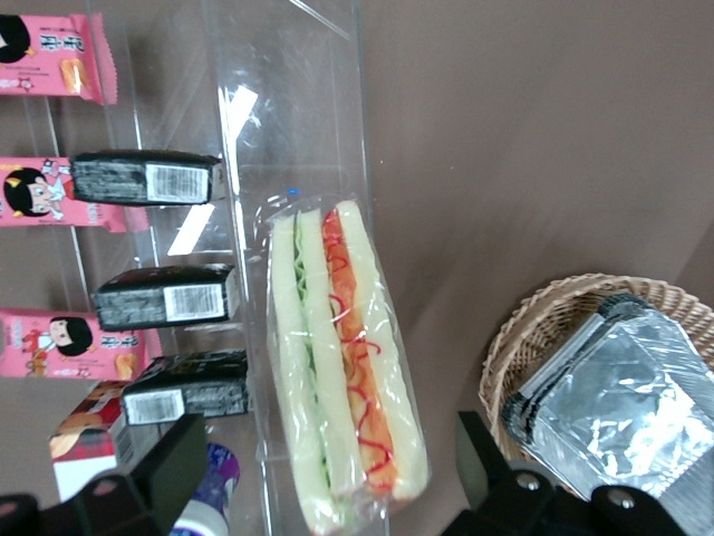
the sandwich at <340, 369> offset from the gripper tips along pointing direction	0.03 m
